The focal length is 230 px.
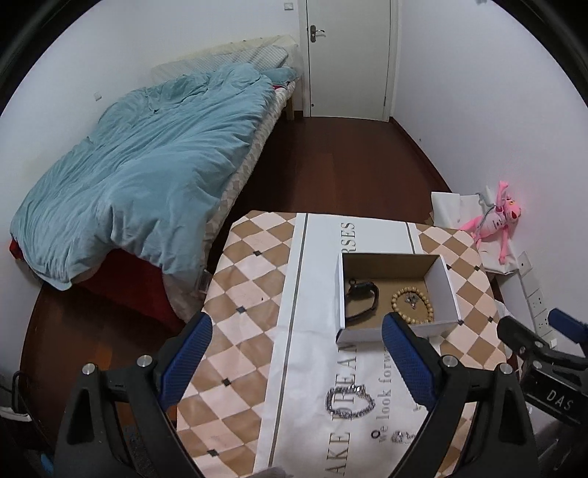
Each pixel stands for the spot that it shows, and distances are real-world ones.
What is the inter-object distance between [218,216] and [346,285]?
35.4cm

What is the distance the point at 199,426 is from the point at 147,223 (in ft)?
1.126

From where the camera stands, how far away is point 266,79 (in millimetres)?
1128

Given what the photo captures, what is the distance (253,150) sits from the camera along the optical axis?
74.4cm

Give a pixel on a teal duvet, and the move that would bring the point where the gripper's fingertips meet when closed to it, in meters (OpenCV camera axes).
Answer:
[139, 177], offset (-0.309, -0.180, 0.222)

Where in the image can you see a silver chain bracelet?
(351, 401)

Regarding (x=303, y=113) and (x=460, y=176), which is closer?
(x=460, y=176)

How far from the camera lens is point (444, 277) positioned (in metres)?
0.301

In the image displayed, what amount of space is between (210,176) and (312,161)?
114.6 centimetres

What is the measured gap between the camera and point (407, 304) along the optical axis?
34.4cm

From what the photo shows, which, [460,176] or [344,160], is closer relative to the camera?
[460,176]

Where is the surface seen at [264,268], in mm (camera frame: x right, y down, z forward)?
(-55, 33, 405)

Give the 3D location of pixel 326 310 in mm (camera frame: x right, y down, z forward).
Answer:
(50, 96, 351)

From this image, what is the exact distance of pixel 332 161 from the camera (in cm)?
146.0

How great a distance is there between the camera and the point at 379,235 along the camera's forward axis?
444 mm

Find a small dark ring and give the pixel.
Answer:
(375, 435)

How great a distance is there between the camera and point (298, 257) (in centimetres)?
41.9

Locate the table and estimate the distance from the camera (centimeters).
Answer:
(249, 279), 39.1 centimeters

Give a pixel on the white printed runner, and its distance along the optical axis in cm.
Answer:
(316,279), 38.7 cm

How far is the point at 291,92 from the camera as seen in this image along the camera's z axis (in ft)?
4.832

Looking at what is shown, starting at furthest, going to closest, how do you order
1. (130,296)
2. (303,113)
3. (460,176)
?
(303,113), (460,176), (130,296)

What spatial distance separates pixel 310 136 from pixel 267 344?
181.3cm
